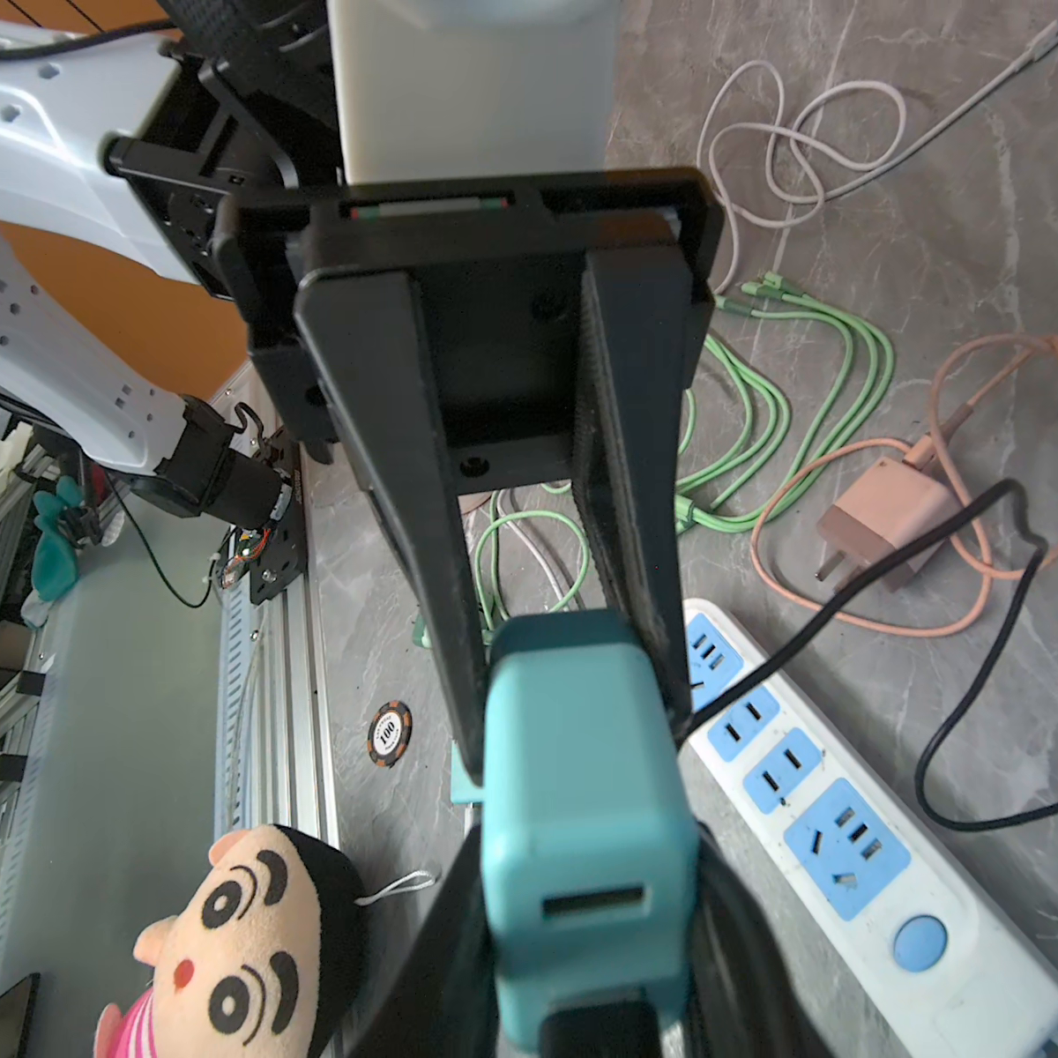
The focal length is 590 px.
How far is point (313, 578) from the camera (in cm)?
53.7
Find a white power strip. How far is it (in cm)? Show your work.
Position in the image: (968, 994)
Edge pixels: (832, 943), (940, 846)
Span in pixels = √((940 - 832)² + (943 - 846)²) = 145 px
Real span ≈ 5.2 cm
Depth = focal length · real span / span in pixels = 590 · 5.2 / 145 = 21.2 cm
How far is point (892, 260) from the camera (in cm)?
34.2
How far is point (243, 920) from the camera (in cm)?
30.5
